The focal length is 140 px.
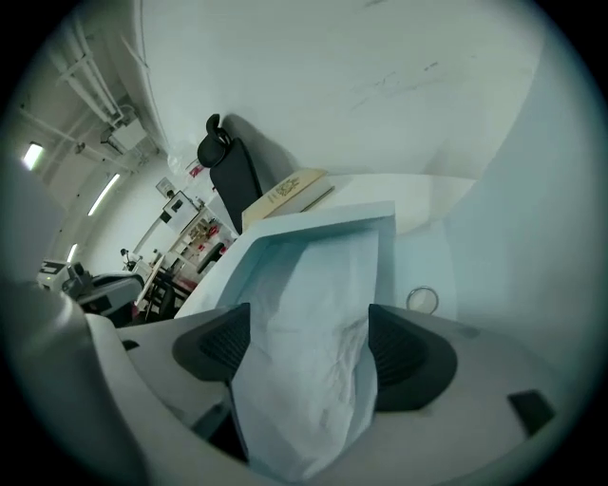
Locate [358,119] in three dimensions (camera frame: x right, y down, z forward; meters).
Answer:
(0.111, -0.254, 0.239)

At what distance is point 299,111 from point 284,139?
0.125 meters

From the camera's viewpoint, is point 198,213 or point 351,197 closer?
point 351,197

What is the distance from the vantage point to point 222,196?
2.602 ft

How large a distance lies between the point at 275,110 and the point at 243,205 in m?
0.439

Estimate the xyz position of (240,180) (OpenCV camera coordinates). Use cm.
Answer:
(-27.1, -25.0, 55.2)

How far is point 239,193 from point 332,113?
1.678ft

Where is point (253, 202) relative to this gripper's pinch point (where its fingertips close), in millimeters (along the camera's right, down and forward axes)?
(-216, -214, 479)

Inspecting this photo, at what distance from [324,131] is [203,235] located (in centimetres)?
499.1

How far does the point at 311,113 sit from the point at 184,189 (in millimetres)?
5546

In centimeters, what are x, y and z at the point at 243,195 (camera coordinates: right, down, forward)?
(-27.6, -20.2, 60.0)

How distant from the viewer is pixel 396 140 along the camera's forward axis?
22.5 centimetres

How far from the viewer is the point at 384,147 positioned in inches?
9.94

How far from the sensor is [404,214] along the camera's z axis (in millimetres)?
199

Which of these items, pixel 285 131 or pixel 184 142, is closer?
pixel 285 131

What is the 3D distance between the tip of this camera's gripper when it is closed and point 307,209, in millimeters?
242

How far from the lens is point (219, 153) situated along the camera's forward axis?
0.557 metres

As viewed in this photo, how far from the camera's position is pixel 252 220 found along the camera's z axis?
1.076ft

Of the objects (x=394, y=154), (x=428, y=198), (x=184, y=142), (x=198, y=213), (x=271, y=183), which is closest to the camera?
(x=428, y=198)

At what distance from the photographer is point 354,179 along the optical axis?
0.327 metres

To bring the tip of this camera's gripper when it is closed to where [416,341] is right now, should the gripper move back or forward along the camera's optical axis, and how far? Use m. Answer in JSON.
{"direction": "back", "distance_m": 0.058}

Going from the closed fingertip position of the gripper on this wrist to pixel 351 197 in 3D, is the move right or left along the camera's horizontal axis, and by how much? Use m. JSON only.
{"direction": "right", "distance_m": 0.103}

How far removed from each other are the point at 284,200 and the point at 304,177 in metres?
0.087

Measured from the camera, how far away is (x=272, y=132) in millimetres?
421

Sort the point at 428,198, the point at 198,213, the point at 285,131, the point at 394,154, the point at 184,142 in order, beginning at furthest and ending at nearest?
the point at 198,213 > the point at 184,142 > the point at 285,131 > the point at 394,154 > the point at 428,198

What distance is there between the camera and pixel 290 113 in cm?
32.2

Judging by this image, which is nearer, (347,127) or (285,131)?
(347,127)
